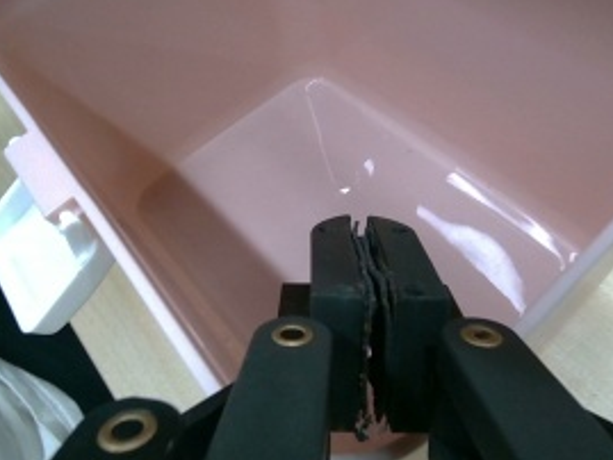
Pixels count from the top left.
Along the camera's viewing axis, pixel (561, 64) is 171 mm out.
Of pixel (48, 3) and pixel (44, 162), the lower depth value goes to pixel (44, 162).
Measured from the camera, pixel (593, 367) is 196 mm away.
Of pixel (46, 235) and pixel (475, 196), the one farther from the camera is pixel (475, 196).
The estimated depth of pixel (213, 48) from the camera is 259 mm.
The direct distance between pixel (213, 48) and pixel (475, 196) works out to 155 mm.
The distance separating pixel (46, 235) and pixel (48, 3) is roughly 112 mm.
